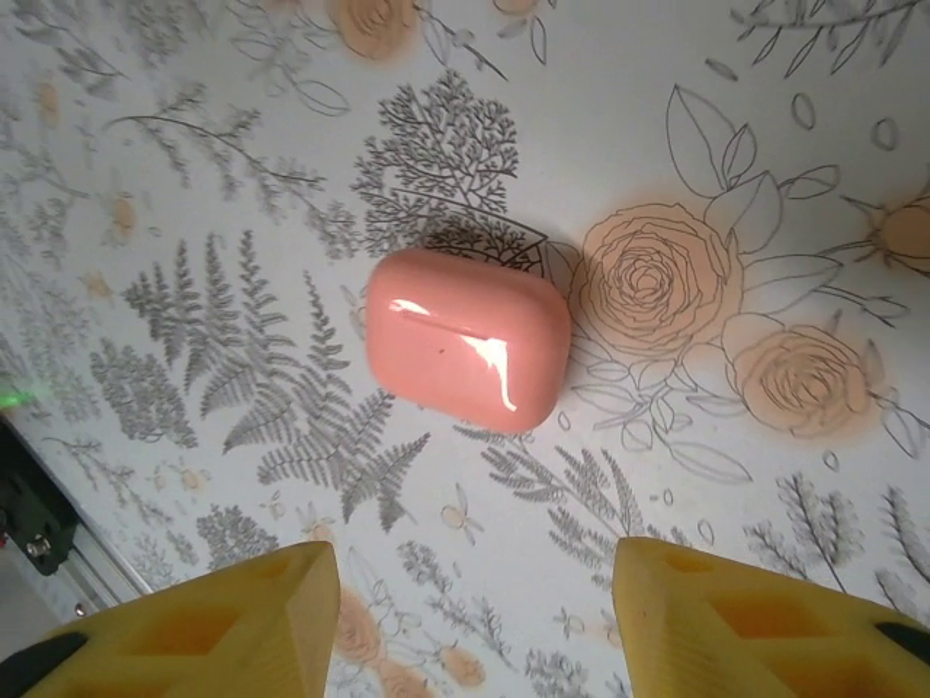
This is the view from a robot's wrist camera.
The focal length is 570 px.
tool tip to the coral-pink charging case at (465, 339) along axis (millimetres) ... 64
gripper-frame up/down to the coral-pink charging case at (465, 339) (millimetres; use signs: + is up) ... +12
